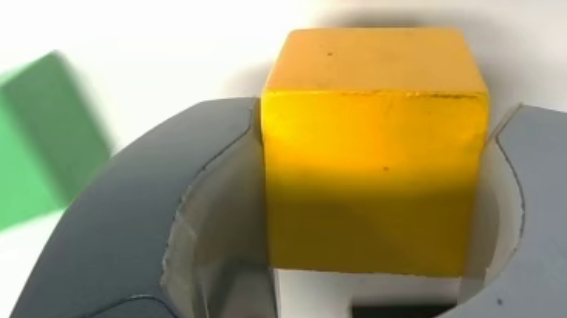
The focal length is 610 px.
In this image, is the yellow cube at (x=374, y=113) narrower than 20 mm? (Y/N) N
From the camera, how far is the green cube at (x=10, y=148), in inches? Depth: 6.6 in.
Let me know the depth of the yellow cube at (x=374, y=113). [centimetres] Somewhere near 10.1 cm.
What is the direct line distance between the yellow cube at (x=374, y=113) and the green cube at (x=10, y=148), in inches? Straight line: 4.3 in.
